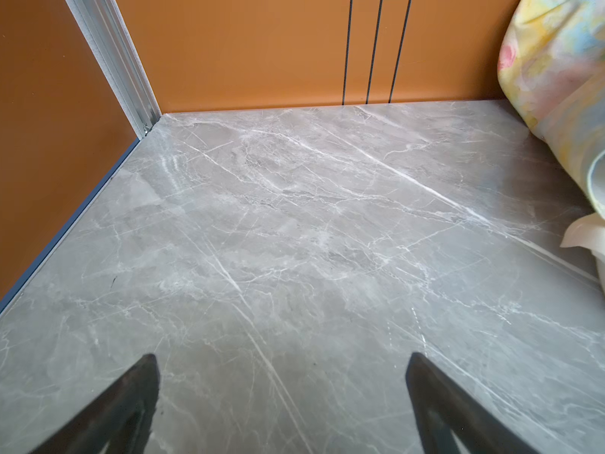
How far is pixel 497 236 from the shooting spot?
22.0 cm

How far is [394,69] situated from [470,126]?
13.8 centimetres

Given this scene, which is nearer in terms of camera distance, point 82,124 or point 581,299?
point 581,299

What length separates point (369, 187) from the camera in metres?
0.265

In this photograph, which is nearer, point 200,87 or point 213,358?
point 213,358

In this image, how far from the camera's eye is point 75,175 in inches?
12.35

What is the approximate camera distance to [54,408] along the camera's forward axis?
14.7 centimetres

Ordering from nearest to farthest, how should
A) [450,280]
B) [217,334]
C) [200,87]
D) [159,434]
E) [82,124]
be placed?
[159,434], [217,334], [450,280], [82,124], [200,87]

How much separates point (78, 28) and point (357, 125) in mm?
386

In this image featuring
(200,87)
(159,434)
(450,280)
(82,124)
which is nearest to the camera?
(159,434)

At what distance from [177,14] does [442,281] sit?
44.3 cm

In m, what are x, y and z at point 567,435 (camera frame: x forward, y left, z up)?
(0.142, -0.136, -0.100)

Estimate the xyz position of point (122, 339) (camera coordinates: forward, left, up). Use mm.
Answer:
(172, 127, -75)

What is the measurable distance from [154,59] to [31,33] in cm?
14.6

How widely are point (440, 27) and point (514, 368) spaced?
0.382 meters

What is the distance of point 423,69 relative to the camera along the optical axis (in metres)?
0.383

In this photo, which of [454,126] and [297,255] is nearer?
[297,255]

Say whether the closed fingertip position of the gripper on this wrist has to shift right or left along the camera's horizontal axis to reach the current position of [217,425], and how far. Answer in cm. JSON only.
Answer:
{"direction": "left", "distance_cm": 4.1}

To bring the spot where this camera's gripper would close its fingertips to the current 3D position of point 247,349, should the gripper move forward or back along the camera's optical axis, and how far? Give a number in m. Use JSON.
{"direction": "forward", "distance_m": 0.073}

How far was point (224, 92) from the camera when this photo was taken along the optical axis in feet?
1.349

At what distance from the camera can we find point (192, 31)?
0.353 meters

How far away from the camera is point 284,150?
0.315m

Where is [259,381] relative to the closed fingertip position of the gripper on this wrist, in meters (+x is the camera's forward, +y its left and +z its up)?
(0.061, 0.020, -0.039)

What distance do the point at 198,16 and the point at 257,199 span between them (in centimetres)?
27.8

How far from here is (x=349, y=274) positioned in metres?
0.203

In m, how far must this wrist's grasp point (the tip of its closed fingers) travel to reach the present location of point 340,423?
0.077

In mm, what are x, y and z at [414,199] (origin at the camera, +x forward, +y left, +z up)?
(252, -106, 25)
